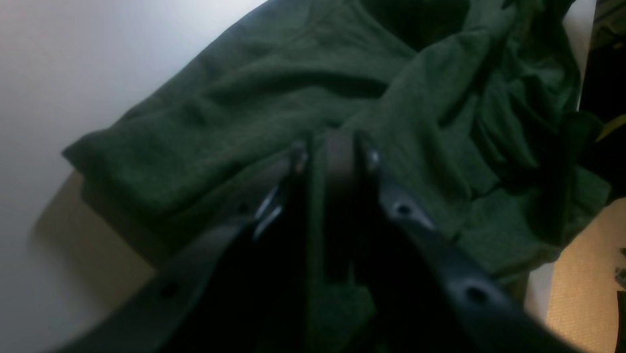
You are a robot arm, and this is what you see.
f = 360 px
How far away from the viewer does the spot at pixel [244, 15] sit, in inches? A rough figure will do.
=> 7 in
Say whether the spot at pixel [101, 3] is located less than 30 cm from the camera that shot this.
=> Yes
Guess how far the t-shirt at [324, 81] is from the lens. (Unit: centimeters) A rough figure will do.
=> 16 cm
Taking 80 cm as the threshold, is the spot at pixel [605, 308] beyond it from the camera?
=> Yes
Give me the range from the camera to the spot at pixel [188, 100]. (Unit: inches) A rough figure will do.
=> 5 in
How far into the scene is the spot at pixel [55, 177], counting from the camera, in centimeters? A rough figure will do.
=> 14 cm
